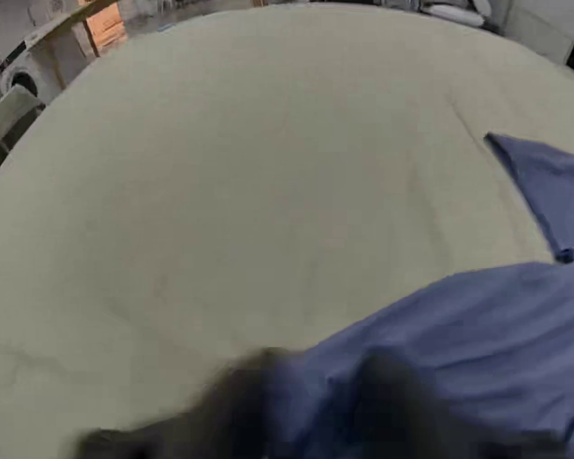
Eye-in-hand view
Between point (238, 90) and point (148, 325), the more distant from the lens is point (238, 90).
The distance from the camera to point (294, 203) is 15.4 centimetres.
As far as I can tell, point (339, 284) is 12.3 centimetres from the camera.
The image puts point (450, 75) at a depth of 24.8 centimetres.
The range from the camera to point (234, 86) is 25.5 centimetres.
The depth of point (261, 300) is 12.4 centimetres.
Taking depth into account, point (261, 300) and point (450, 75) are 34.4 centimetres apart.
